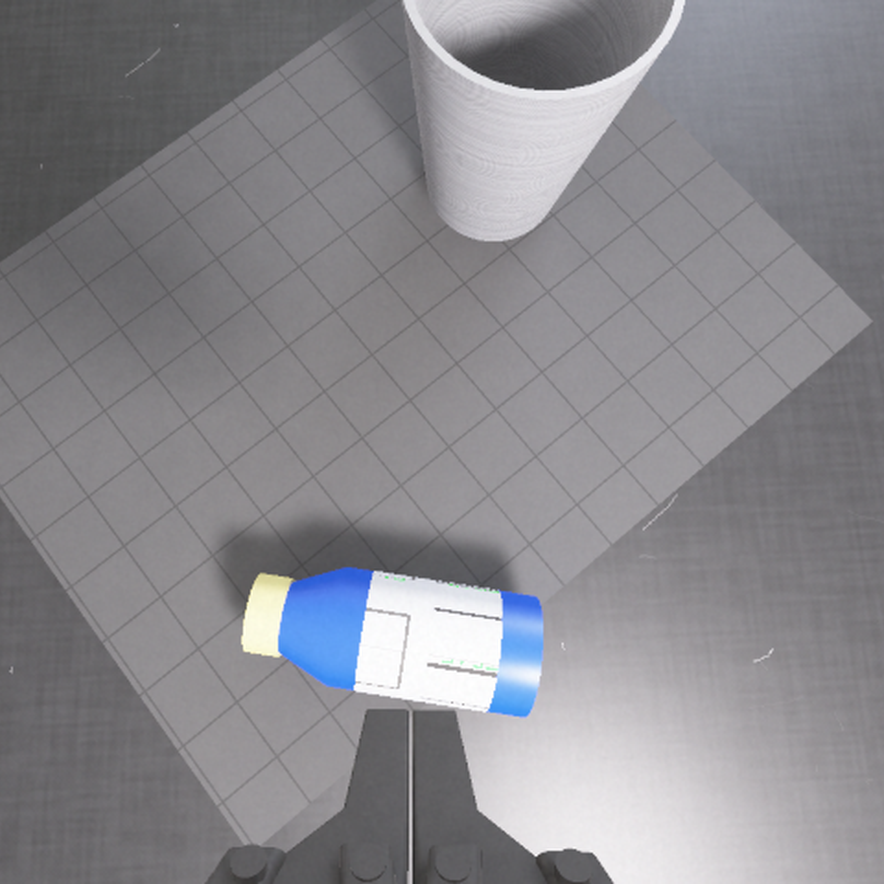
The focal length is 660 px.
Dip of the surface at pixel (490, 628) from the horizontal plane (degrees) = 24
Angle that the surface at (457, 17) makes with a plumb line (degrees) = 7
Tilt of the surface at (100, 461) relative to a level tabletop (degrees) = 0
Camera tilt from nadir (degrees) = 11
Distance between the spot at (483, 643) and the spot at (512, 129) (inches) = 6.9
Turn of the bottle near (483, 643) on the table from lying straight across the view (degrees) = 8
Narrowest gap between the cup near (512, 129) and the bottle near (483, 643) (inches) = 6.1
